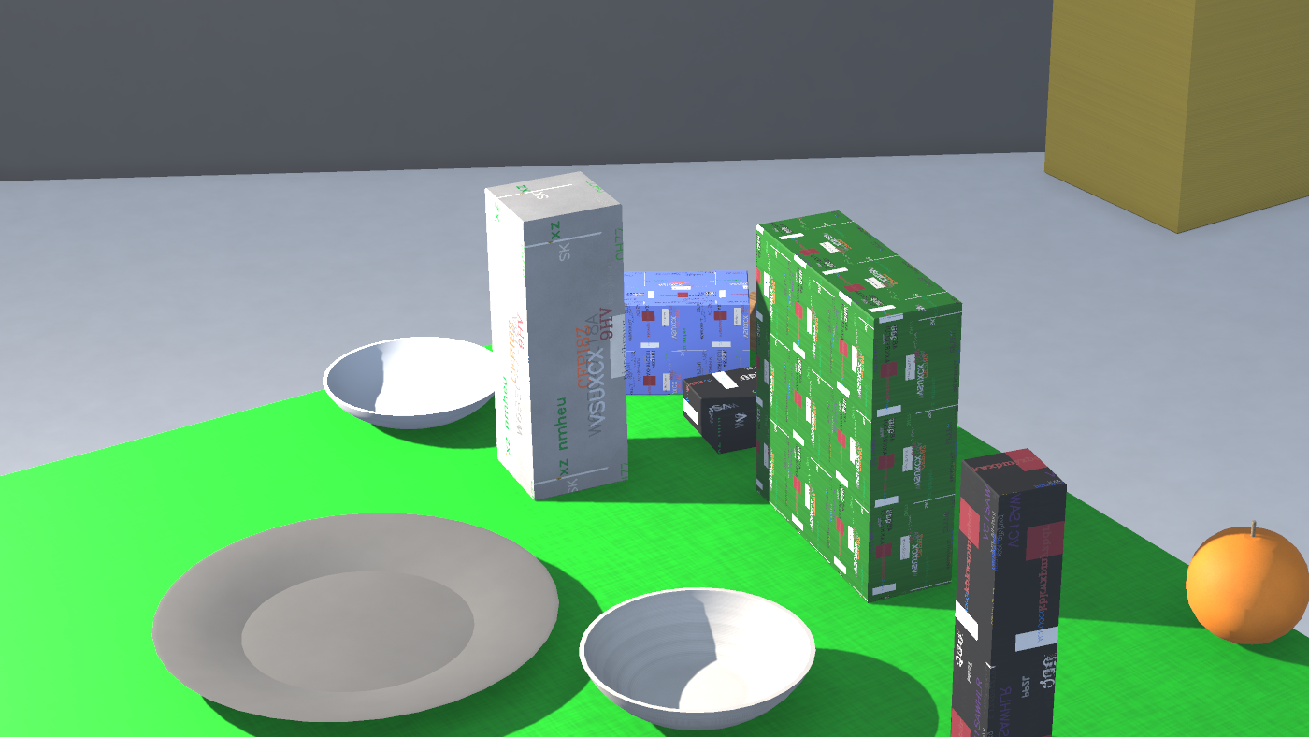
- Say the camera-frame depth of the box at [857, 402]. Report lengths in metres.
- 1.56 m
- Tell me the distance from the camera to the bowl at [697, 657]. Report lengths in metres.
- 1.54 m
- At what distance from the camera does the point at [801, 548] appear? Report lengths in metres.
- 1.67 m
